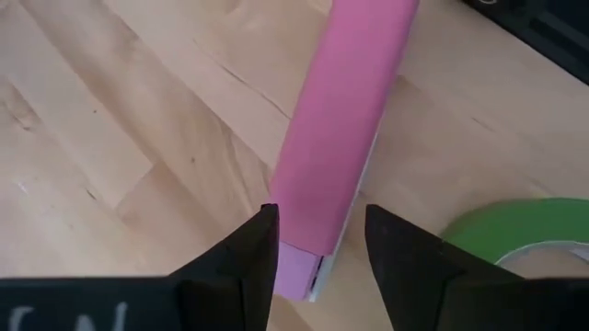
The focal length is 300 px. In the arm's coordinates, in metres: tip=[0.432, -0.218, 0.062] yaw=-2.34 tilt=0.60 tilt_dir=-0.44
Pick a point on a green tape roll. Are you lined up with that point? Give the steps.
Green tape roll: pixel (508, 226)
Spot straight below the gripper: (326, 220)
Gap right in the image: about 0.078 m
Gap up in the image: about -0.002 m
Image right, in the arm's axes = (cos(yaw), sin(yaw)) = (cos(-2.34), sin(-2.34)) = (-0.696, -0.718)
Image up, in the arm's axes = (-sin(yaw), cos(yaw)) = (0.718, -0.696)
Move = gap right * image right + gap up * image up = 0.078 * (-0.696, -0.718) + (-0.002) * (0.718, -0.696) = (-0.056, -0.055) m
Goal = tip + move = (0.432, -0.218) + (-0.056, -0.055) = (0.376, -0.273) m
Distance to move = sqrt((-0.056)^2 + (-0.055)^2) = 0.078 m
Lined up (within 0.02 m)? 0.078 >= 0.02, so no
